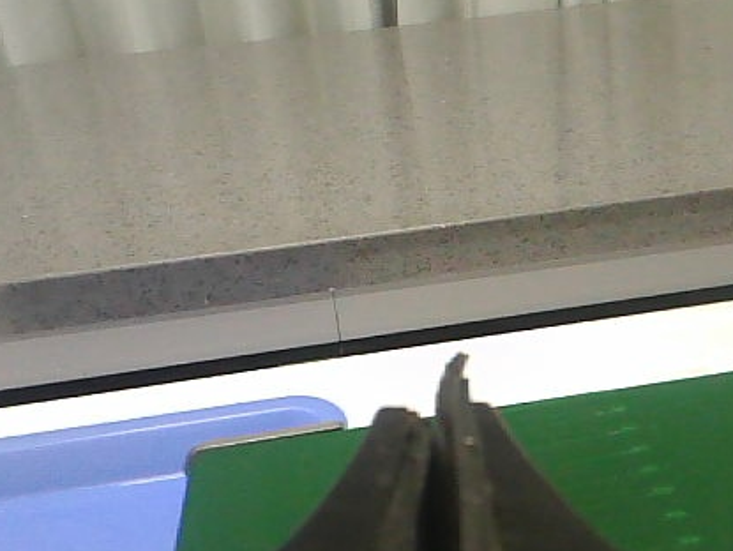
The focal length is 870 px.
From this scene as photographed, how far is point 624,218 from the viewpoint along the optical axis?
58.8cm

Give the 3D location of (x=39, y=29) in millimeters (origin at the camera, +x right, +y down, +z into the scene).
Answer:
(-388, -294, 1077)

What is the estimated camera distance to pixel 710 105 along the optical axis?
0.738m

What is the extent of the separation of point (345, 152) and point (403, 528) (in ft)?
2.162

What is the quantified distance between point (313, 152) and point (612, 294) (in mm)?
276

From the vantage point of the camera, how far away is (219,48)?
42.94 inches

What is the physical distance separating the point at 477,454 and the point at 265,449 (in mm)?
347

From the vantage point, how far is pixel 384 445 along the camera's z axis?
0.324ft

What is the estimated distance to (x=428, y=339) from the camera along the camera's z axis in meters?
0.627

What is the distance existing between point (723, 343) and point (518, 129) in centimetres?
25.4

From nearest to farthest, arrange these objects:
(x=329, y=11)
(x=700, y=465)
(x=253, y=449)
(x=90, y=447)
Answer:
(x=700, y=465) → (x=253, y=449) → (x=90, y=447) → (x=329, y=11)

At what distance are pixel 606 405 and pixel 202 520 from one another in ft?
0.652

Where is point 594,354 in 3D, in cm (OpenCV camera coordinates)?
(15.7, 5.4, 59.0)

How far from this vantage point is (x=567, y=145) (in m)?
0.686

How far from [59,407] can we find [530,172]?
0.370 metres

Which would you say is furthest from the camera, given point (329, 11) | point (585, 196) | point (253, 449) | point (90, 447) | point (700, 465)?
point (329, 11)

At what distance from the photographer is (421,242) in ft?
1.922

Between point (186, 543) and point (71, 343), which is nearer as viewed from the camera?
point (186, 543)

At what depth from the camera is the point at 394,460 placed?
9.5 cm

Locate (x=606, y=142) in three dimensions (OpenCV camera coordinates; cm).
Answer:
(19.2, -10.7, 68.5)

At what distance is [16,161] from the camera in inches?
30.92

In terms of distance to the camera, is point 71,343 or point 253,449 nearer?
point 253,449

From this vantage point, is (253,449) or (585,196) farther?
(585,196)
